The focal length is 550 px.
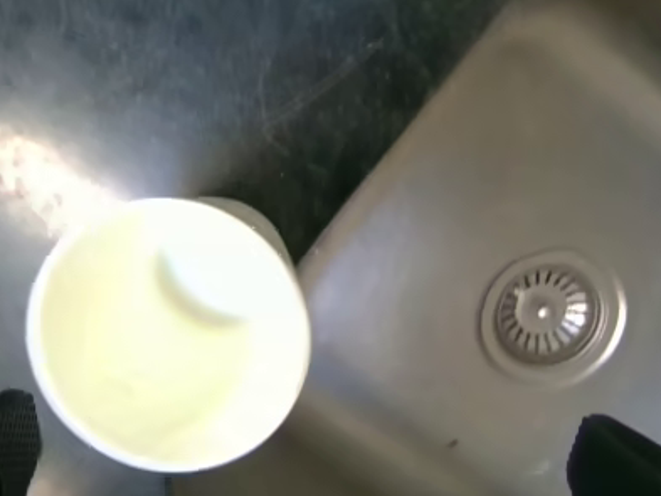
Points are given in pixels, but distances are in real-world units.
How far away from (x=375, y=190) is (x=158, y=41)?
0.104m

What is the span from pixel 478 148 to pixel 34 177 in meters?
0.182

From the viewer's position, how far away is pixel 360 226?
231mm

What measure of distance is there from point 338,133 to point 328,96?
0.015 m

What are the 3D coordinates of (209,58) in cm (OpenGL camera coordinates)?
(-4.8, 7.5, -21.3)

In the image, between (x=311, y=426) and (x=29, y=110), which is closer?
(x=29, y=110)

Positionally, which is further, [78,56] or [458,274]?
[458,274]

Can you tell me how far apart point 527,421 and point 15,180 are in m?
0.244

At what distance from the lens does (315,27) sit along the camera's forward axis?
0.701 ft

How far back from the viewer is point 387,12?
21.4 cm

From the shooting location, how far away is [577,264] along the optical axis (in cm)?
24.2

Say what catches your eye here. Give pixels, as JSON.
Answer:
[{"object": "cream cup", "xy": [169, 333]}, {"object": "sink", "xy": [643, 153]}]

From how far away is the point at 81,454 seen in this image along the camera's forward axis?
0.787 ft

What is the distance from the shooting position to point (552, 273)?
0.242 meters

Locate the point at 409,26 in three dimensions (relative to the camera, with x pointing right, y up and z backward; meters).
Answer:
(0.031, 0.087, -0.216)

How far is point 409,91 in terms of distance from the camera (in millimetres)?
221

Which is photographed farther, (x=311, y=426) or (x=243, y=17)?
(x=311, y=426)

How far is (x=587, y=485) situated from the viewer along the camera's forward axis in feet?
0.319
